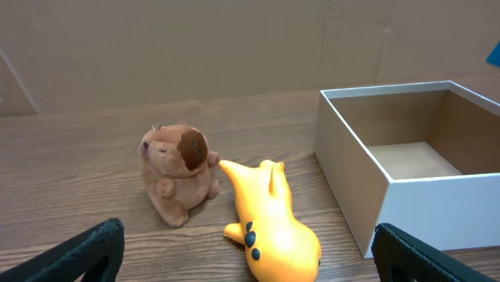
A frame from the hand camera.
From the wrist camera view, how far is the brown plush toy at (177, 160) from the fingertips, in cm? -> 17.8 cm.
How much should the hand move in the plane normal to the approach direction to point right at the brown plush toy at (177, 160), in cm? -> Move the gripper 7.4 cm to the left and 5.7 cm down.
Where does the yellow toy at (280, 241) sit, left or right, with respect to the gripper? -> Confirmed: right.
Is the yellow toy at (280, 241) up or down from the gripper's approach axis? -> In the gripper's frame, the vertical direction toward the yellow toy at (280, 241) is down.
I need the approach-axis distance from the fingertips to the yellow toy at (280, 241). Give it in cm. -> Around 7.5 cm to go.
